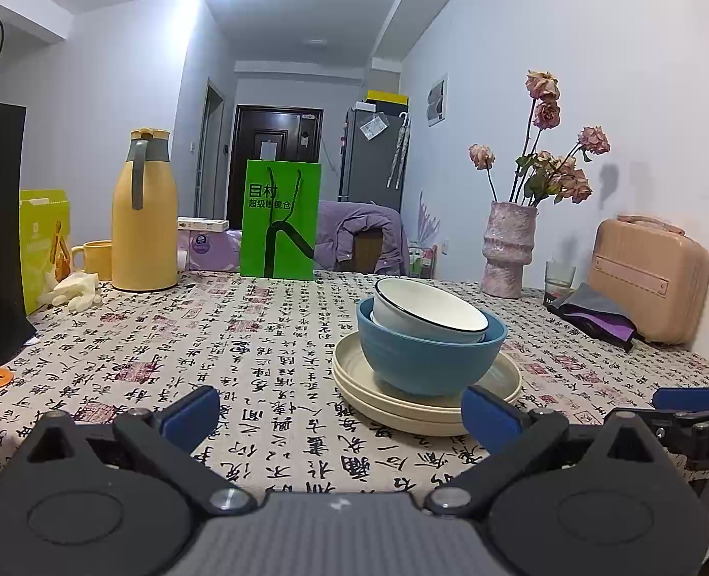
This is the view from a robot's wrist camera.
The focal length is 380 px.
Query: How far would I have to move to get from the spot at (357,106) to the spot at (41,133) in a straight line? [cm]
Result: 296.8 cm
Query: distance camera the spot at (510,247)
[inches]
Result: 34.6 in
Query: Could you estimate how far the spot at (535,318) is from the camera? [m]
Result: 0.752 m
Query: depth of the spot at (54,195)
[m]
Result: 0.524 m
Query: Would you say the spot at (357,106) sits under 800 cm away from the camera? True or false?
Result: true
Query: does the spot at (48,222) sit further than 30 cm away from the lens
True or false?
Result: true
